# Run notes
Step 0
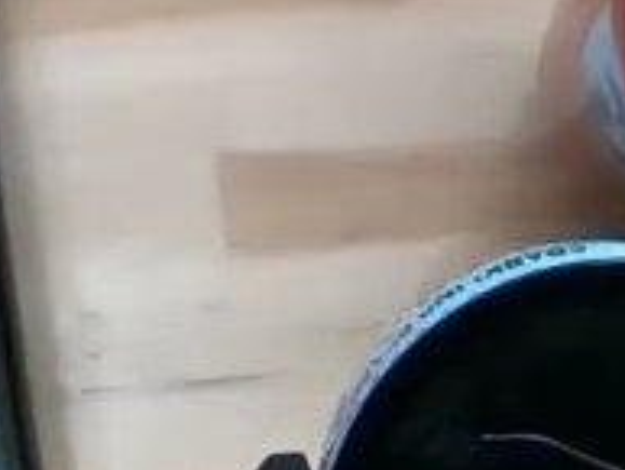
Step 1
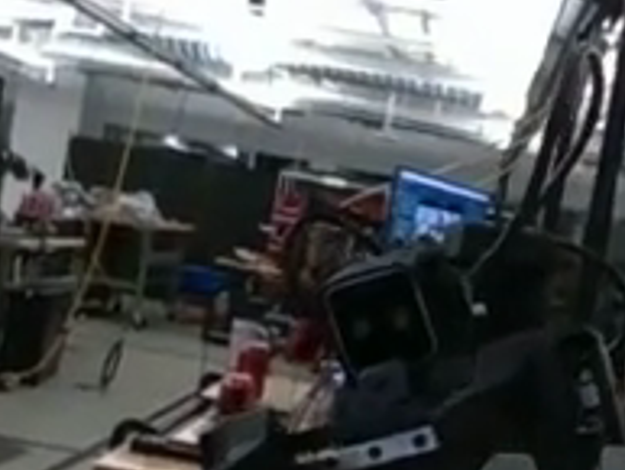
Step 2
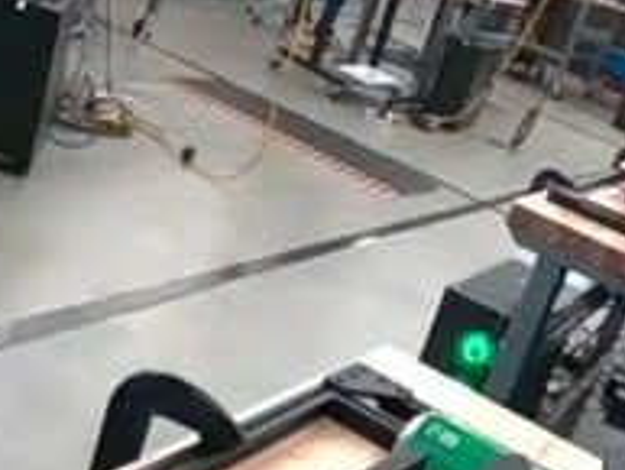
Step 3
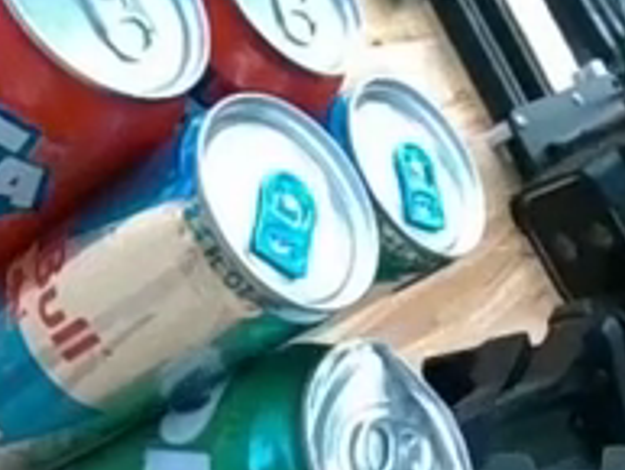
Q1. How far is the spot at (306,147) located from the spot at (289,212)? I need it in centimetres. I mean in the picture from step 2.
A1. They're about 98.3 cm apart.

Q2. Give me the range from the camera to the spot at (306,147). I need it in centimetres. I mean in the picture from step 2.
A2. It's about 512.6 cm away.

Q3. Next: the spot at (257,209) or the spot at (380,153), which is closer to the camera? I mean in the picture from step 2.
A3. It looks like the spot at (257,209) is nearer.

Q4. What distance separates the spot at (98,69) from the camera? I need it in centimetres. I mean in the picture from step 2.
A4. Roughly 489.7 cm from the viewpoint.

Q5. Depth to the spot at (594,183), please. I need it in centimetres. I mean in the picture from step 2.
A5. The spot at (594,183) sits about 213.5 cm away.

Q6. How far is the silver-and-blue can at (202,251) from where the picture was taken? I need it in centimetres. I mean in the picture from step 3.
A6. 22.6 cm, roughly.

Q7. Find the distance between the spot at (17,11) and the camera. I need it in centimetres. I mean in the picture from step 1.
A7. I'd estimate 583.8 cm.

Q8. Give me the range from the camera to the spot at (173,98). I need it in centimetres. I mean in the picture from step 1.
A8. That's 589.1 cm.

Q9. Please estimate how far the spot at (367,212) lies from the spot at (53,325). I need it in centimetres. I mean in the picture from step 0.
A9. I'd say 8.2 cm.

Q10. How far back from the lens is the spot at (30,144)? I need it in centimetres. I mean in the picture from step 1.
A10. That's 600.1 cm.

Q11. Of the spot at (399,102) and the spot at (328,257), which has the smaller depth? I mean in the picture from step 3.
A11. Going with the spot at (328,257).

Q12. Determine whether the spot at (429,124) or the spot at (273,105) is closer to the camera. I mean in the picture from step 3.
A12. The spot at (273,105) is nearer the lens.

